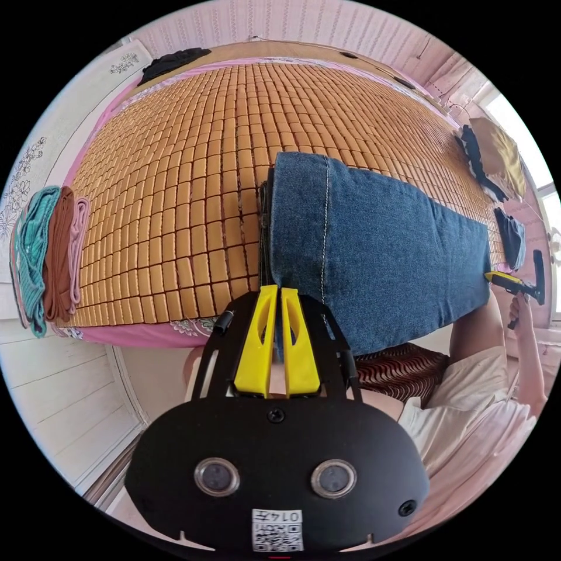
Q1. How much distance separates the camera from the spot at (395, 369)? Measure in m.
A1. Maybe 0.407 m.

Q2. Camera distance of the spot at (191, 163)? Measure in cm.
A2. Maybe 26.6 cm.

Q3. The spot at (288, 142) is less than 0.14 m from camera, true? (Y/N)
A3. N

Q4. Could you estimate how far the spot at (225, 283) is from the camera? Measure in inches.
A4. Depth: 10.2 in.

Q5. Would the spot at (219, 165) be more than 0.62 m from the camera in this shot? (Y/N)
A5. N

